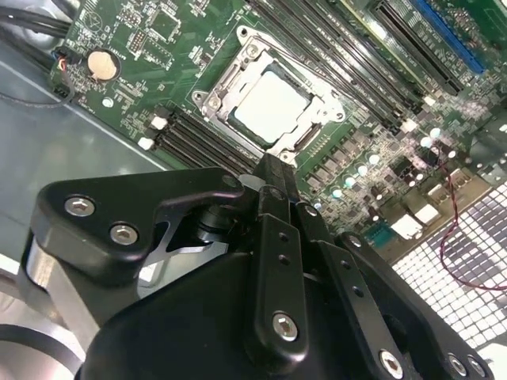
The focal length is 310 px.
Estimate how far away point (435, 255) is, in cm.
24.4
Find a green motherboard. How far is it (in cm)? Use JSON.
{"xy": [142, 39], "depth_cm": 22.1}
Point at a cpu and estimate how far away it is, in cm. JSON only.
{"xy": [269, 107], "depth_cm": 23.5}
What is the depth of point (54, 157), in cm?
19.2
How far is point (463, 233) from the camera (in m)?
0.235
